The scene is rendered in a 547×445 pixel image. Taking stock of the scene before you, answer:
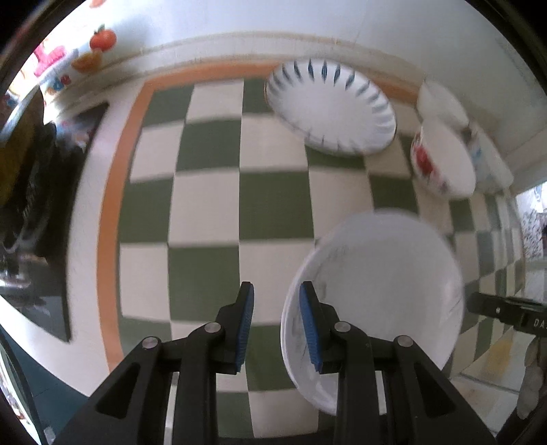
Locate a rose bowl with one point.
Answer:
[441,160]

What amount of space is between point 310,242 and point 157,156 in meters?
0.21

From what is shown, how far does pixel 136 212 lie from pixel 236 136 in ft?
0.49

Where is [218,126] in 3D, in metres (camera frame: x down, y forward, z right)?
(-0.134, 0.233, -0.072)

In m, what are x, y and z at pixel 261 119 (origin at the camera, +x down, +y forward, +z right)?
(-0.143, 0.239, -0.018)

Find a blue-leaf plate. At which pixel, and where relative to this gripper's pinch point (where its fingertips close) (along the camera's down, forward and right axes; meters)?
[330,109], offset (-0.207, 0.121, 0.077)

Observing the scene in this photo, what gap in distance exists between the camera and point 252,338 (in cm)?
19.0

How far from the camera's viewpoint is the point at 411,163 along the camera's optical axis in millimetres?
247

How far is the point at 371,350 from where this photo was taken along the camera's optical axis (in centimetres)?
6.1

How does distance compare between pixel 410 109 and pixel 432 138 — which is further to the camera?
pixel 410 109

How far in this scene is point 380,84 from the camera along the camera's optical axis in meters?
0.28

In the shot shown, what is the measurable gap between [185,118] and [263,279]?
0.23 m

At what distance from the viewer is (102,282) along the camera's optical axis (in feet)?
0.61

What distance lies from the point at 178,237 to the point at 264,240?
90 mm

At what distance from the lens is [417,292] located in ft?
0.64

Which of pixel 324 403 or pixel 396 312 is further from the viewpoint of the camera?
pixel 396 312

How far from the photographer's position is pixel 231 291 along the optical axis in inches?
7.81

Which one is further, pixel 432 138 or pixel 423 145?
pixel 432 138

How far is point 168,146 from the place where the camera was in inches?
8.80
